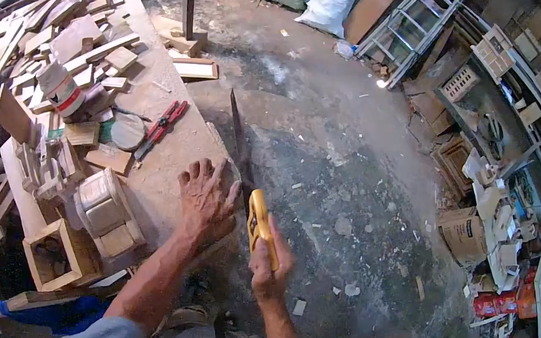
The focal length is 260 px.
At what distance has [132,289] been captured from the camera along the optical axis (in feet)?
0.975

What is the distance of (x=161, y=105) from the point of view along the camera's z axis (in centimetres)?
56.7

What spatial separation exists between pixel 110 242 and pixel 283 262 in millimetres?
316

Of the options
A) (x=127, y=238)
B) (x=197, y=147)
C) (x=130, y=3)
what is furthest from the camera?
(x=130, y=3)

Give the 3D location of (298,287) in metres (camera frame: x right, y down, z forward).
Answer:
(0.168, 0.683, 1.373)

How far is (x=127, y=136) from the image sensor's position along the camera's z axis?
0.491 meters

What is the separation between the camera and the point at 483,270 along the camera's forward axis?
1453 mm

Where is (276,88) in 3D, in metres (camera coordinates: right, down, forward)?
(0.046, -0.585, 1.826)

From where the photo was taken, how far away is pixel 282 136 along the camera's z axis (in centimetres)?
169.6

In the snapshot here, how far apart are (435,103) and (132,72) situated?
2228mm

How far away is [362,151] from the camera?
5.993ft

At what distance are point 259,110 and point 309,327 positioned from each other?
140.4cm

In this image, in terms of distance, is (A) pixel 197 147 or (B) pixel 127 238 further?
(A) pixel 197 147

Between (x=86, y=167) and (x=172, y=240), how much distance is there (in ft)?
0.876

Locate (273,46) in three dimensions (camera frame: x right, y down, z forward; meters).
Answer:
(0.036, -1.016, 1.976)

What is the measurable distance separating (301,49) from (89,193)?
81.66 inches

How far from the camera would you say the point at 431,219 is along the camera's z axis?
172.9cm

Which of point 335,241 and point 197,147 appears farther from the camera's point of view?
point 335,241

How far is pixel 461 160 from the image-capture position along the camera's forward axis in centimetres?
175.1

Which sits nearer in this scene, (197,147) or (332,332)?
(197,147)

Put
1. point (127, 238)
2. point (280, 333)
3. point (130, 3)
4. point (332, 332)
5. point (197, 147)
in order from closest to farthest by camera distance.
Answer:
point (280, 333), point (127, 238), point (197, 147), point (130, 3), point (332, 332)

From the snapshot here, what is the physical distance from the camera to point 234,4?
210.2 centimetres

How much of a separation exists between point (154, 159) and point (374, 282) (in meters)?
1.503
